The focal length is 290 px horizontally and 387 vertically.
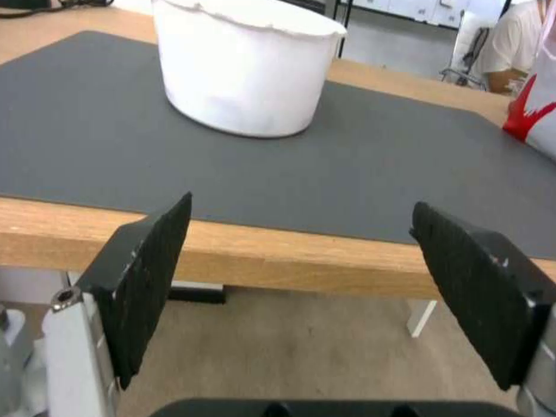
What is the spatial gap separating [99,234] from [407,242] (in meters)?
0.236

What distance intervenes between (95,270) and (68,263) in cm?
13.8

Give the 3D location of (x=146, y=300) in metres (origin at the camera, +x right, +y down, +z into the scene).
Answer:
(-0.042, 0.022, 0.092)

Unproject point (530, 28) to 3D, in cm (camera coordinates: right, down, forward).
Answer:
(147.3, -78.5, 167.3)

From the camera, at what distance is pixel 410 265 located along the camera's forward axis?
0.766 feet

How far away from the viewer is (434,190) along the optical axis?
12.86 inches

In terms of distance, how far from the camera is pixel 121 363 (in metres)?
0.079

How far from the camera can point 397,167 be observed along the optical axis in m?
0.349

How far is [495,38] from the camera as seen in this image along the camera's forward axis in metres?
1.799

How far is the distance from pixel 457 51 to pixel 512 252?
96.78 inches

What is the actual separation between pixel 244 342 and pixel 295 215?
917mm

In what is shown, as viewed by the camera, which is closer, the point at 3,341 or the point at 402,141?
the point at 3,341

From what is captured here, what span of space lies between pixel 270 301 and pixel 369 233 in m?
1.028

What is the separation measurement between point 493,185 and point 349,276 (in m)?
0.272

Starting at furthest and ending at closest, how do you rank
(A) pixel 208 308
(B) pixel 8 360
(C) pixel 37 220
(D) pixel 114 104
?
(A) pixel 208 308 → (D) pixel 114 104 → (C) pixel 37 220 → (B) pixel 8 360

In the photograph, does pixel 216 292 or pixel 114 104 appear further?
pixel 216 292

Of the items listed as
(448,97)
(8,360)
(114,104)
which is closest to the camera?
(8,360)

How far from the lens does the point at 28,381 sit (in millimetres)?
73

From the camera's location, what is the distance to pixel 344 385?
102.7 centimetres

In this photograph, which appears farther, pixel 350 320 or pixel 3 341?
pixel 350 320

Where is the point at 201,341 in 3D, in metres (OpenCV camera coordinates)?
(-0.274, 0.361, 1.041)

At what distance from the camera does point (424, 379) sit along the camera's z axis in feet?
3.638

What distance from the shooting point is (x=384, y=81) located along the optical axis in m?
0.671
